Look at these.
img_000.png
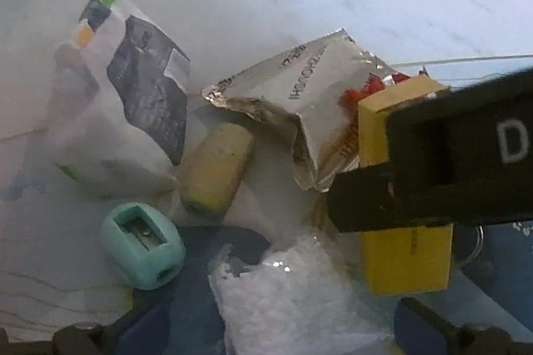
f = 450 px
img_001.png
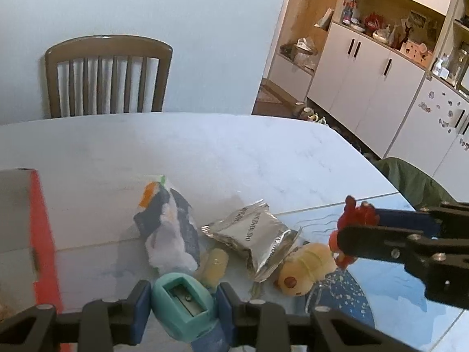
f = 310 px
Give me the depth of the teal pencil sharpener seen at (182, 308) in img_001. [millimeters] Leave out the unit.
130
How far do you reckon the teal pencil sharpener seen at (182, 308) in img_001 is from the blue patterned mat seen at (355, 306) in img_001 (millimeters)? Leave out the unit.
291
